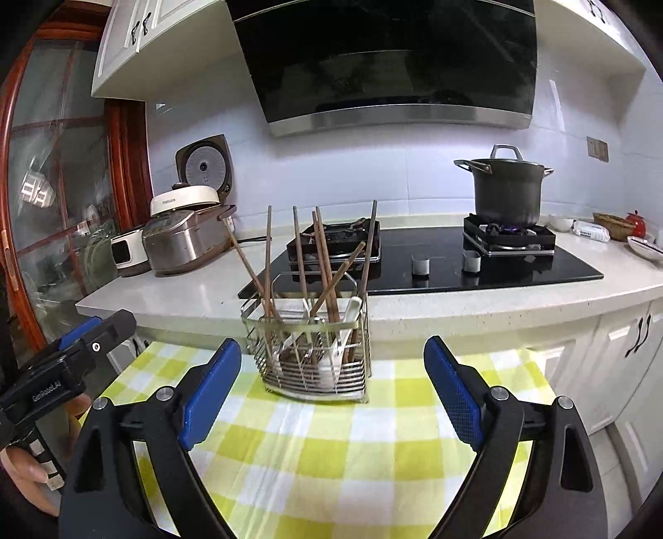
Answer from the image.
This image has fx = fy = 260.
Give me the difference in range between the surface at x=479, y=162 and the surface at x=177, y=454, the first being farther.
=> 43.8 centimeters
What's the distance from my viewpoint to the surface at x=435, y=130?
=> 73.5 centimeters
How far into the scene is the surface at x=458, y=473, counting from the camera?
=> 19.5 centimeters
